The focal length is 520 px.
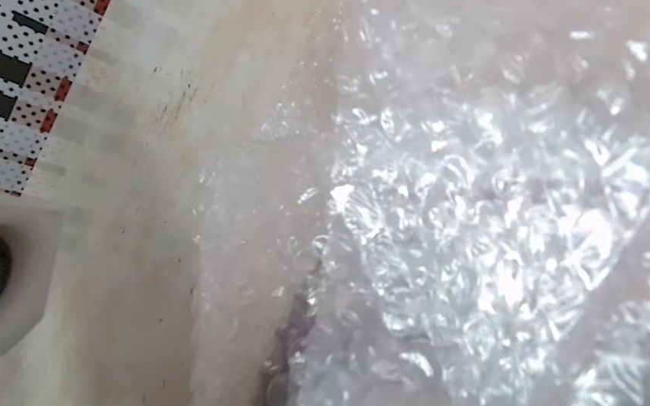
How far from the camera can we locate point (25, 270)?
0.442ft

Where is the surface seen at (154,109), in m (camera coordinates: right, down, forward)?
(-0.092, -0.049, 0.334)

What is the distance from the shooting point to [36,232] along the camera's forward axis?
0.445 ft

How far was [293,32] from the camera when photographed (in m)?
0.230

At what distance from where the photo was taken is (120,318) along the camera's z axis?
28.9 centimetres

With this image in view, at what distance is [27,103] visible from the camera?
0.521 meters

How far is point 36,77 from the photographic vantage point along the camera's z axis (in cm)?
51.5

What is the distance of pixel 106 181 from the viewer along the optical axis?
367 millimetres

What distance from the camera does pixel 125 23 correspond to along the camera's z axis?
42.6cm

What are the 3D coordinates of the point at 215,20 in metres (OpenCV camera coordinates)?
(-0.052, -0.088, 0.299)

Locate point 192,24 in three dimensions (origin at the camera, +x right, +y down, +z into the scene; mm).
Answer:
(-69, -92, 324)

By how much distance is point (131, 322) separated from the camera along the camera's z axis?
0.278 m
